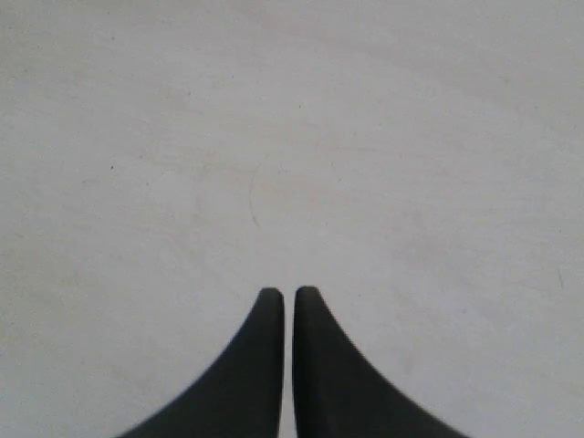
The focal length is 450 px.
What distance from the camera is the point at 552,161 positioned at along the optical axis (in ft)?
0.75

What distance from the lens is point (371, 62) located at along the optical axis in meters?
0.25

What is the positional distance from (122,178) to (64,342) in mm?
115

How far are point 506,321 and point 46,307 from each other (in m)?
0.28

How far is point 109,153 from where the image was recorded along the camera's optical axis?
287mm

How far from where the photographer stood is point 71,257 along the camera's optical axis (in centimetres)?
29.4

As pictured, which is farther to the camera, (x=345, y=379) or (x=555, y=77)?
(x=555, y=77)

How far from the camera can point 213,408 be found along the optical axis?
0.215 ft

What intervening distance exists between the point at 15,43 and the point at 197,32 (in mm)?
130

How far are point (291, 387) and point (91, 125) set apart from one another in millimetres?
249

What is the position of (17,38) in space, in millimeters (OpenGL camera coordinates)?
(-181, 108, -301)

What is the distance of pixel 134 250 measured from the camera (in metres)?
0.28

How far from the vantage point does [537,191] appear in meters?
0.23

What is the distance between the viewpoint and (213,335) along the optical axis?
273 mm

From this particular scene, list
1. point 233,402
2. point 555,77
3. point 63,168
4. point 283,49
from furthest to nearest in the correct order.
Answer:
point 63,168 → point 283,49 → point 555,77 → point 233,402

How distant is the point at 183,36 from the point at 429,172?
0.17 metres

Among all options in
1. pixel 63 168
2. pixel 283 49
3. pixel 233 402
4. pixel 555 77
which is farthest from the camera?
pixel 63 168

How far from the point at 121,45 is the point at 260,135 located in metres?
0.11

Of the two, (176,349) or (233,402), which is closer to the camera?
(233,402)

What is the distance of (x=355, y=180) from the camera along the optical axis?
252 millimetres

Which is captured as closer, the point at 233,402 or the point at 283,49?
the point at 233,402

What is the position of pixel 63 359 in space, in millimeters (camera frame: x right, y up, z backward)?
(-148, -103, -297)

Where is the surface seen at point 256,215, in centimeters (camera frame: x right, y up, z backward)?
(-2.0, -0.9, -26.6)
